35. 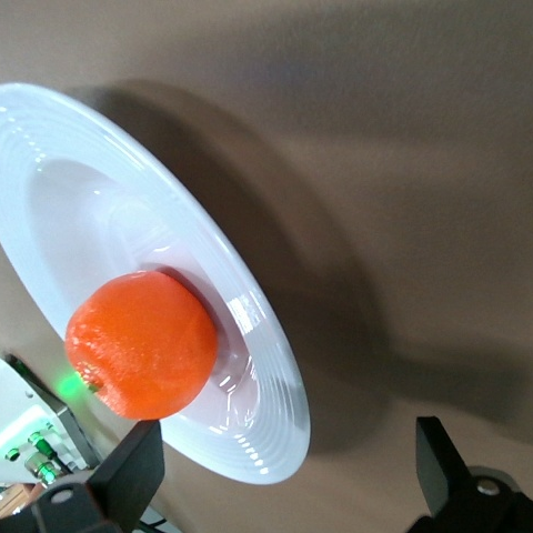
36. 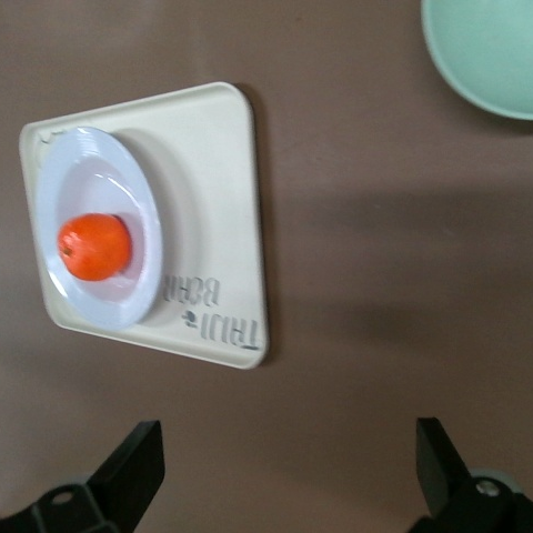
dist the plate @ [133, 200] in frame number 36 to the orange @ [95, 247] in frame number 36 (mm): 65
